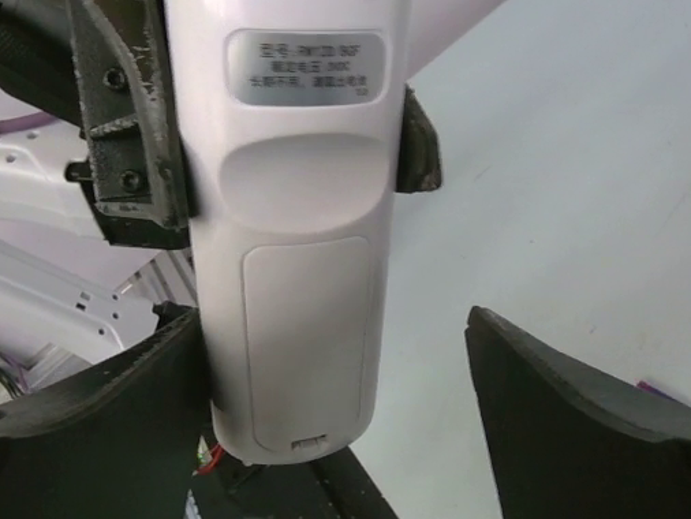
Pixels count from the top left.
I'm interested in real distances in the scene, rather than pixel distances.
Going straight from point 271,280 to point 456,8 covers 853 mm.
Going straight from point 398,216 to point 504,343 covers 543 mm.
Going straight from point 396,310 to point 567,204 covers 212 mm.
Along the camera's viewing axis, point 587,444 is 77 mm out.
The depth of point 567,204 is 562 mm.
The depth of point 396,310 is 575 mm.
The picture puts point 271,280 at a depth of 113 mm.
